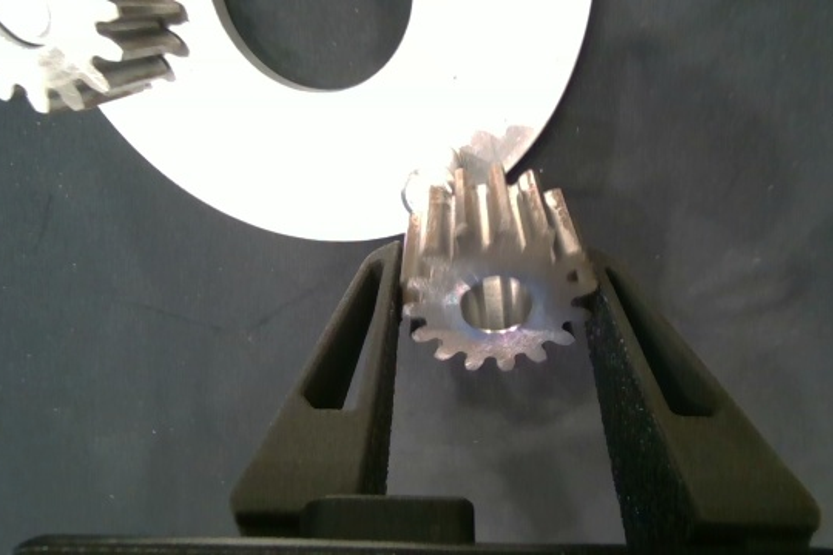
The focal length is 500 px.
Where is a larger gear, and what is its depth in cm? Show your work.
Location: (497, 270)
Opposite edges: (401, 277), (587, 259)
Apparent size = sqrt((587 - 401)**2 + (277 - 259)**2) = 187 px
Actual size ~ 3.8 cm
Depth = focal length * actual size / apparent size = 500 * 3.8 / 187 = 10.2 cm
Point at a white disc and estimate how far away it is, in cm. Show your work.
Location: (298, 156)
Opposite edges: (111, 120), (546, 120)
Apparent size = 546 - 111 = 435 px
Actual size ~ 12.3 cm
Depth = focal length * actual size / apparent size = 500 * 12.3 / 435 = 14.1 cm
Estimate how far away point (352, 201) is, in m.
0.150
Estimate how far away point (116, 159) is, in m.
0.151
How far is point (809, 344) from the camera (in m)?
0.180
